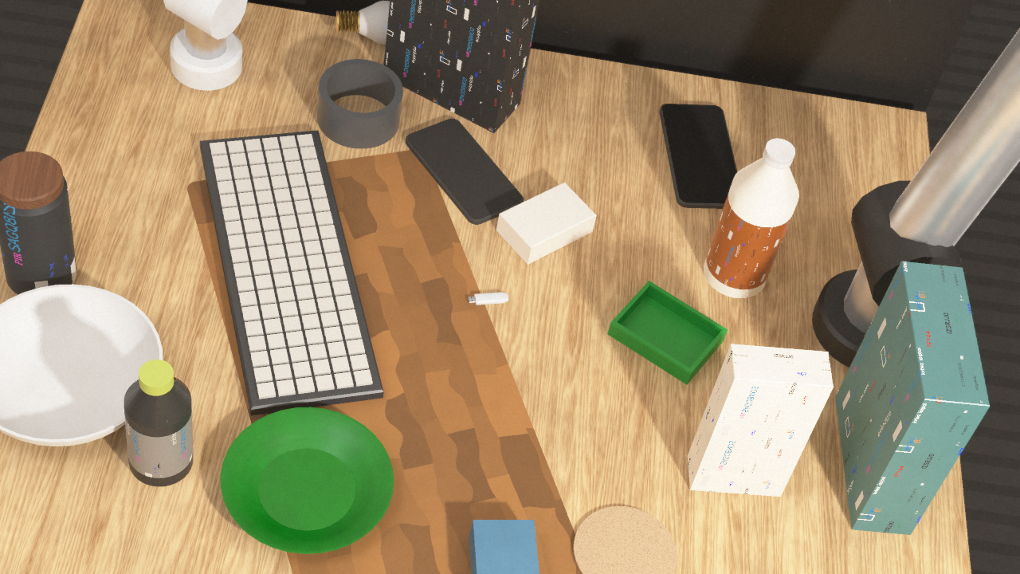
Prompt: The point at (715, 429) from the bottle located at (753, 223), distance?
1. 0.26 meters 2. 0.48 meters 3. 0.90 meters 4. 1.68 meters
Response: 1

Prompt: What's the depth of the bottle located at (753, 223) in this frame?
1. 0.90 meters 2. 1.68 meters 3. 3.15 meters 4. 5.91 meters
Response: 2

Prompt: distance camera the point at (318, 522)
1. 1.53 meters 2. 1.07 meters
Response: 1

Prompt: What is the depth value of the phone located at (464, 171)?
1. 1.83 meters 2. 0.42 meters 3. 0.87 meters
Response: 1

